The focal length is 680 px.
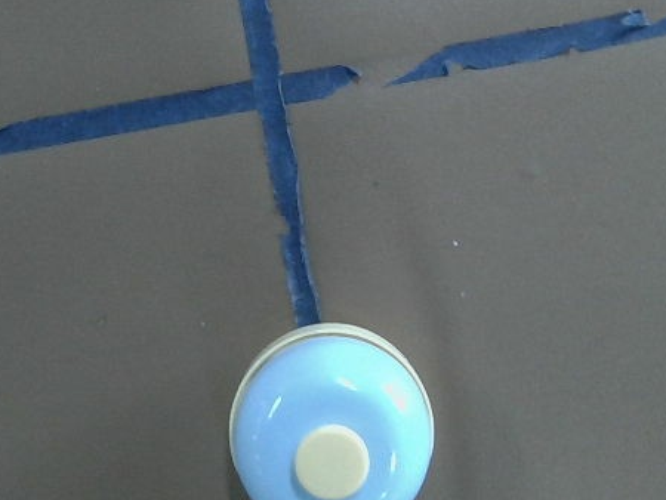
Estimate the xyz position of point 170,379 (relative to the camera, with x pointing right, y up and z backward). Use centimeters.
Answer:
(-5.4, -4.3, -22.7)

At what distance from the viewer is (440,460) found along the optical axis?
0.743 ft

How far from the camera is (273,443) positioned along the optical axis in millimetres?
190

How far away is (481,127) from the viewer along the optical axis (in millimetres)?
226

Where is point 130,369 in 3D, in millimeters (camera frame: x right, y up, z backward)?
(-67, -40, -227)

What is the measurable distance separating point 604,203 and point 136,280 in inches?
6.15

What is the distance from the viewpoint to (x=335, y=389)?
190 millimetres

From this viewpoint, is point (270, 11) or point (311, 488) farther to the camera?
point (270, 11)

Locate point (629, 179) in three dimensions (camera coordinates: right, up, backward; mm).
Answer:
(97, 23, -226)

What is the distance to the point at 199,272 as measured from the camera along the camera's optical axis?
22.7cm

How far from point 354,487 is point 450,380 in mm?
58

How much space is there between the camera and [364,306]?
0.742 feet

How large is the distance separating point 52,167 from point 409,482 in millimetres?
152

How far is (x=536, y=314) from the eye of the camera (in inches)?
8.90

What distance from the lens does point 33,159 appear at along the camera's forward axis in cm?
22.7

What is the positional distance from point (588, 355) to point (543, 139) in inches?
2.85

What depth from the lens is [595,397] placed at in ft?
0.74

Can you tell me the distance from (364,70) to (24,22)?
0.12 metres

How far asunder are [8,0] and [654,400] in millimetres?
252

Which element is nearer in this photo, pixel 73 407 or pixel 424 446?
pixel 424 446
